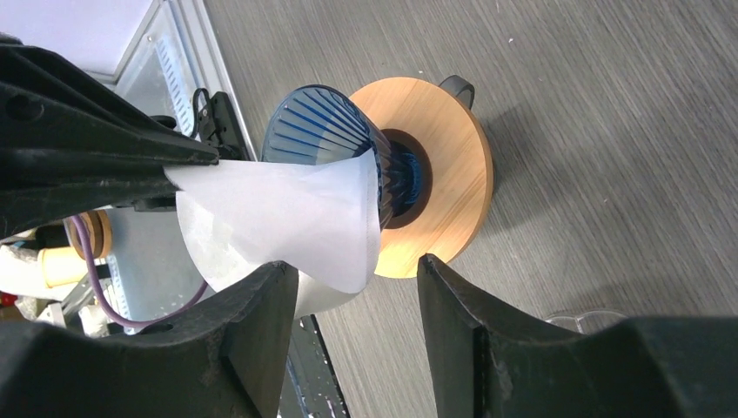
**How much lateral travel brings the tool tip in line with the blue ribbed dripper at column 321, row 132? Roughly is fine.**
left by 21 mm

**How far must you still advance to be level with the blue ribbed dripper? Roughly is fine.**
89 mm

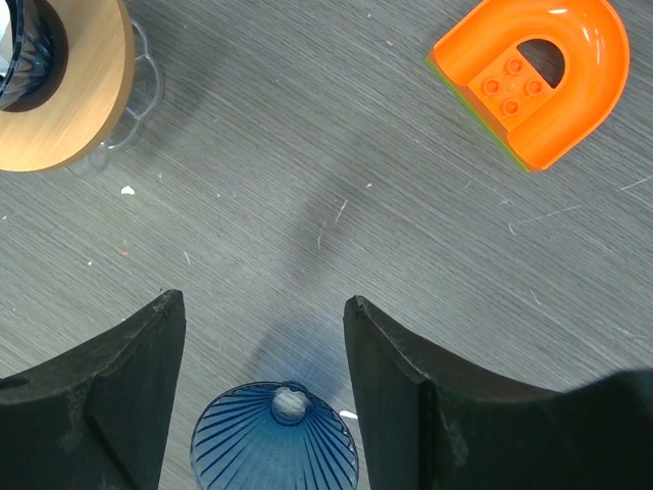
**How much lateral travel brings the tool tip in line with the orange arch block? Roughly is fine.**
right by 156 mm

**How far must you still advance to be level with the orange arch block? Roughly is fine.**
135 mm

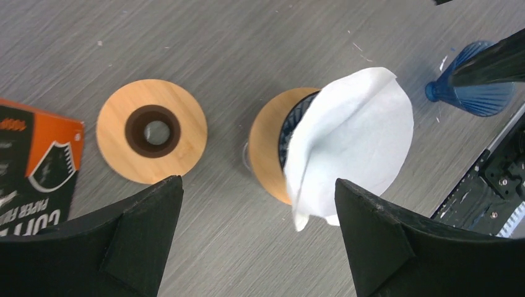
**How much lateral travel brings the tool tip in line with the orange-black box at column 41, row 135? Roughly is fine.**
left by 192 mm

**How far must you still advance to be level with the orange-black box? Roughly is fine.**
77 mm

